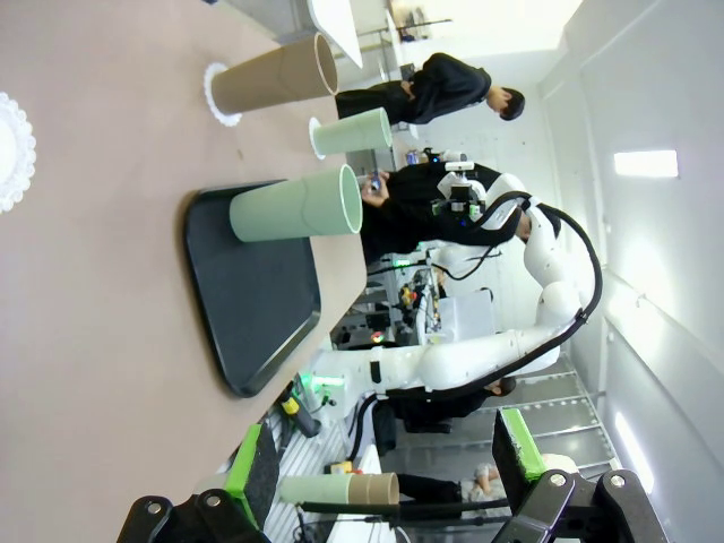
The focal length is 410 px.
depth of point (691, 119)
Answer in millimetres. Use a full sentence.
The z-distance from the camera to point (691, 119) is 1819 mm.

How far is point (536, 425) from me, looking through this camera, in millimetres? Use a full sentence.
The z-distance from the camera to point (536, 425) is 3836 mm.

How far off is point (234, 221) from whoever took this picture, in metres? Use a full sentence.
The distance between the lens and point (234, 221) is 0.515 m.

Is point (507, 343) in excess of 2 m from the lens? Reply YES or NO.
NO.

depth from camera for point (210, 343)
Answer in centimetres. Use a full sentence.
Point (210, 343) lies at roughly 45.3 cm from the camera.

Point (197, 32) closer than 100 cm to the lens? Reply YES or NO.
YES.

